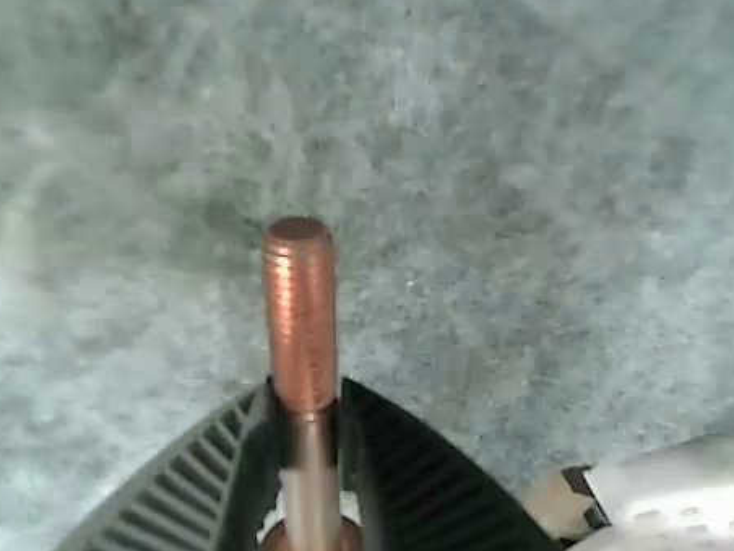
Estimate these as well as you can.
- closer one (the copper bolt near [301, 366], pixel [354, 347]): copper bolt near [301, 366]
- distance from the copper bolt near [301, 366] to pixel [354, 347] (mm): 35
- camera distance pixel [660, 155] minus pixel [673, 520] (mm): -43
